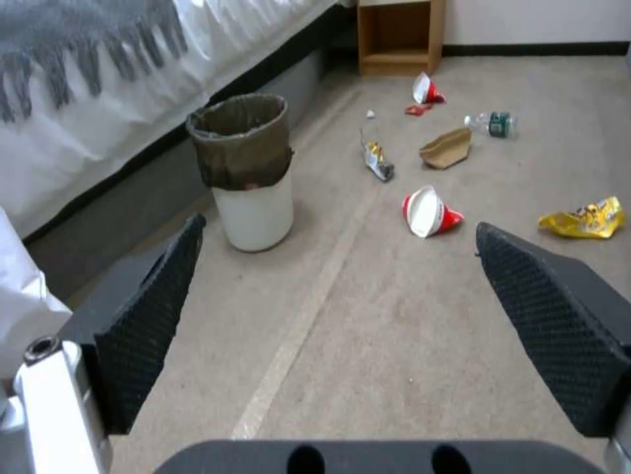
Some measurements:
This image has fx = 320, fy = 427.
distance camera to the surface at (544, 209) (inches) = 32.8
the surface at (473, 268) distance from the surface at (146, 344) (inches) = 29.9
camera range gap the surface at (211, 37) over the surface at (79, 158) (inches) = 9.0
